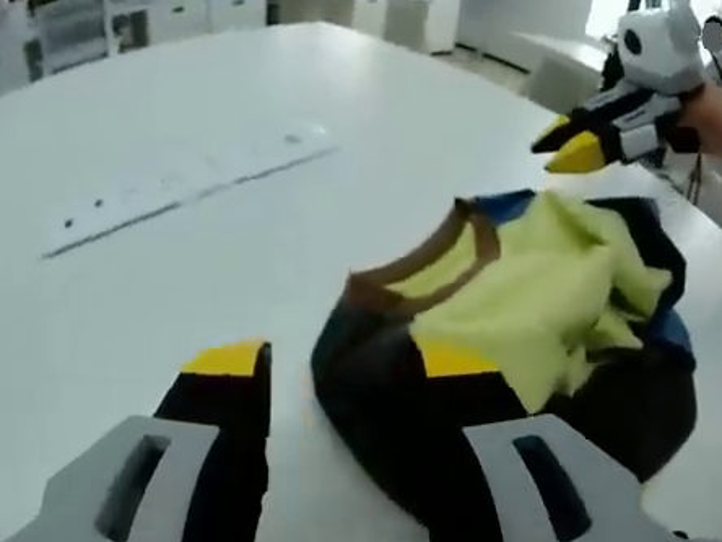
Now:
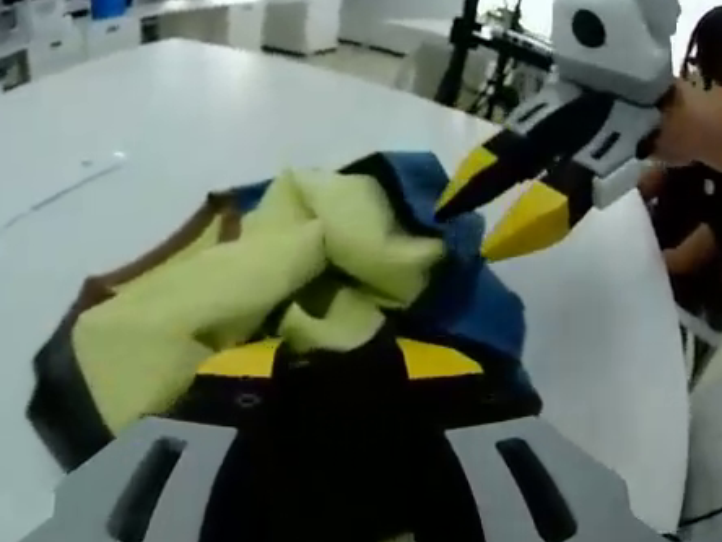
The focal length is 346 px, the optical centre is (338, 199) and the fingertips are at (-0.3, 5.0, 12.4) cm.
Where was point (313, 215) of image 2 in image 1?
[596, 242]
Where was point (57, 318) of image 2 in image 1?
[319, 315]
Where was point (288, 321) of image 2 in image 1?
[598, 328]
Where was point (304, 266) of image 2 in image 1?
[610, 285]
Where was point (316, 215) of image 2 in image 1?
[601, 243]
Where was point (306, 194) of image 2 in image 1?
[585, 222]
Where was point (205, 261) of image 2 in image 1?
[522, 272]
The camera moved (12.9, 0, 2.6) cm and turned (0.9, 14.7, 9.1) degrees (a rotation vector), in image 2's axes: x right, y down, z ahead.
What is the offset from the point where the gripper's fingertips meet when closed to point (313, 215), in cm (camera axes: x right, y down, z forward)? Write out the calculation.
In image 1: (596, 242)
Lens distortion: too large to triangulate
Depth ≈ 17.9 cm
Right of the camera = (x - centre x) × depth / focal length = (313 - 338) × 17.9 / 346 = -1.3 cm
Down from the camera = (y - centre y) × depth / focal length = (215 - 199) × 17.9 / 346 = 0.8 cm
Offset = (right, down, depth) - fingertips = (-1.3, 0.8, 17.9) - (-0.3, 5.0, 12.4) = (-1.0, -4.2, 5.5) cm
Between the fingers? no
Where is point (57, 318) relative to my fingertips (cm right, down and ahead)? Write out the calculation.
In image 1: (319, 315)
Lens distortion: too large to triangulate
Depth ≈ 15.5 cm
Right of the camera ≈ -17.8 cm
Down from the camera ≈ 7.5 cm
Offset = (right, down, depth) - fingertips = (-17.8, 7.5, 15.5) - (-0.3, 5.0, 12.4) = (-17.5, 2.5, 3.1) cm
Between the fingers? no
